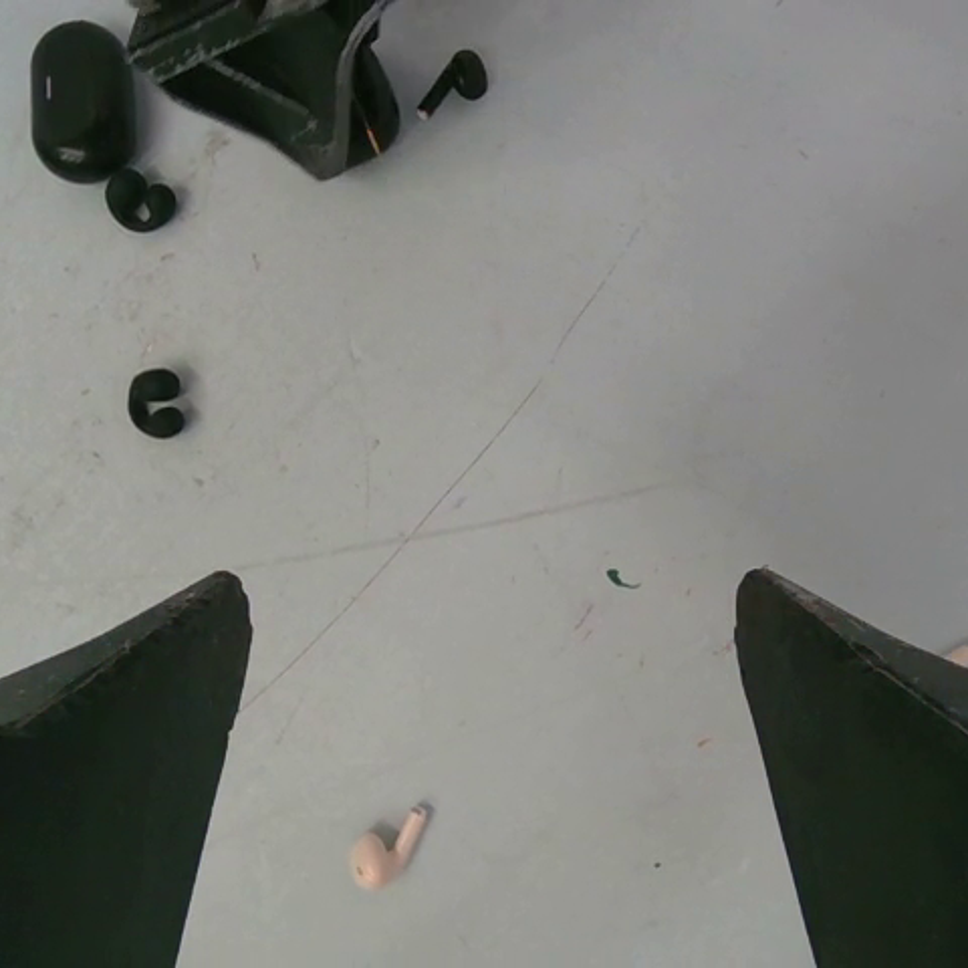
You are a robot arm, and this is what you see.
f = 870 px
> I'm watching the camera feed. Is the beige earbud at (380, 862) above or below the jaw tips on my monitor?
The beige earbud at (380, 862) appears below the jaw tips in the photo.
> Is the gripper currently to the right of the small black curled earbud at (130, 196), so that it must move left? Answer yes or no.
yes
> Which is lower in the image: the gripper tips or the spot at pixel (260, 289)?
The gripper tips are lower in the image.
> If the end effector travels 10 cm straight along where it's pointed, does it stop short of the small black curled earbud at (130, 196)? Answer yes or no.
yes
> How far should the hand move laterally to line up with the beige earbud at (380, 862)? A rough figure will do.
Roughly 4 cm left.
